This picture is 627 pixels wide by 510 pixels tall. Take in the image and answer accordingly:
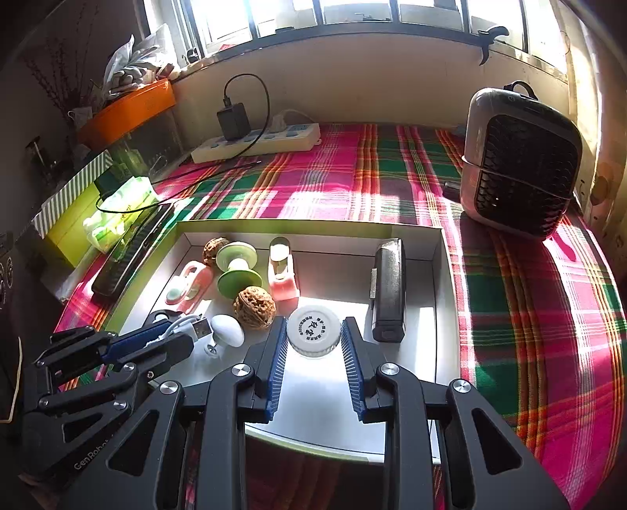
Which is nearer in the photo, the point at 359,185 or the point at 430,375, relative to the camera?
the point at 430,375

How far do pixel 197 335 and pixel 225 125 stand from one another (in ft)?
1.285

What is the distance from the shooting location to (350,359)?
0.311 feet

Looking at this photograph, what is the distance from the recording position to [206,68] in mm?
378

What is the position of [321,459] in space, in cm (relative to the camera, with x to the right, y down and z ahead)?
(0.5, 11.1, 10.4)

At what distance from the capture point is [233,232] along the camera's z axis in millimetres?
207

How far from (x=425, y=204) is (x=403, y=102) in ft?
0.958

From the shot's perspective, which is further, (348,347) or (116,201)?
(116,201)

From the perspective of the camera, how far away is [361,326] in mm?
154

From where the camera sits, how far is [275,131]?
1.235ft

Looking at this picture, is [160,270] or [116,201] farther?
[116,201]

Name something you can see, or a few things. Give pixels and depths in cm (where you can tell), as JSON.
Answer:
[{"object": "fan heater", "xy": [517, 165]}, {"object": "green spool", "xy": [237, 267], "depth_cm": 17.3}, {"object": "orange tray", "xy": [125, 110]}, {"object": "white mushroom-shaped knob", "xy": [227, 330], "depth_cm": 14.3}, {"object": "small white round-lidded jar", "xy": [314, 334], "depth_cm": 11.2}, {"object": "box", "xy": [443, 275], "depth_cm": 14.1}]

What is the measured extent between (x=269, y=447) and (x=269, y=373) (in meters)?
0.079

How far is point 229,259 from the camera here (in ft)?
0.591

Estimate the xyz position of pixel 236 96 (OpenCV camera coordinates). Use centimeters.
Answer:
(-16.9, -37.1, 42.4)

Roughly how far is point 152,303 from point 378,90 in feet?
1.621

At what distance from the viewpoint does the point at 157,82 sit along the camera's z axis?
13.07 inches

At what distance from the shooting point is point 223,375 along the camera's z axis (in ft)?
0.246
